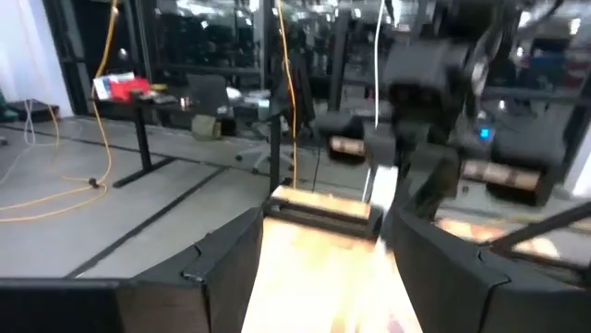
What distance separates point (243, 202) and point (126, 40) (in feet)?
9.567

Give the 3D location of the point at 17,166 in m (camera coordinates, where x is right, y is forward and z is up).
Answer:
(-2.728, 2.868, 0.033)

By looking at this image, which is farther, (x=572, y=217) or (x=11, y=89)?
(x=11, y=89)

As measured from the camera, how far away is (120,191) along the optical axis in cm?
252.4

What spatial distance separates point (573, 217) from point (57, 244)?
2.492 meters

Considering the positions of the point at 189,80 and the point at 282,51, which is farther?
the point at 282,51

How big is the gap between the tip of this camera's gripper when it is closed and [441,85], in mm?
168

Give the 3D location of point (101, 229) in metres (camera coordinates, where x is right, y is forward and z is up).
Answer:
(-1.371, 2.058, -0.419)

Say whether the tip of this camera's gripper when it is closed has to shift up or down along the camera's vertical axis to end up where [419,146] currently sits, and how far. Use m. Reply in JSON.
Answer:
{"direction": "up", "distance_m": 0.038}

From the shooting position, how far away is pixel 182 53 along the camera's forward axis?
3.687 meters

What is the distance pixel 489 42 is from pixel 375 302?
1.563ft

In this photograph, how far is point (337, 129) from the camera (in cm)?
29.2

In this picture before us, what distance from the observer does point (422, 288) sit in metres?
0.083

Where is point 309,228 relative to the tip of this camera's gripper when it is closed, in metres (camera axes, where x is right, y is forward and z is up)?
(0.019, 0.652, -0.132)

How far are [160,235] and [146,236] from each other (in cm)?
8.9

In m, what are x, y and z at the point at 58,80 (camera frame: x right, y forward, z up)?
(-3.431, 4.228, 1.265)

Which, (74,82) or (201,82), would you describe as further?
(74,82)

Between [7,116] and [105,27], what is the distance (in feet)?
5.861

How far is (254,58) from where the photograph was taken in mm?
3471

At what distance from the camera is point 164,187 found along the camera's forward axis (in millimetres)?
2652

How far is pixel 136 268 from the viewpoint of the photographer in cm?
174.6

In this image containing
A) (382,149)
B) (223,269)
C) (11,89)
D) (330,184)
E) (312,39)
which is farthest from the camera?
(11,89)

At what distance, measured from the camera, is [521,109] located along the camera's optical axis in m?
3.100

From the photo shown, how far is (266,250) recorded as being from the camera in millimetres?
677

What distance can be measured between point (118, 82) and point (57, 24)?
2911 millimetres

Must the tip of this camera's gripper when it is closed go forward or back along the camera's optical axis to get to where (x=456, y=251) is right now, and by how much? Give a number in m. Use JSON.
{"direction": "back", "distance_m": 0.037}

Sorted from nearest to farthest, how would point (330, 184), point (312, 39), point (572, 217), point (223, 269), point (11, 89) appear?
point (223, 269)
point (572, 217)
point (330, 184)
point (312, 39)
point (11, 89)
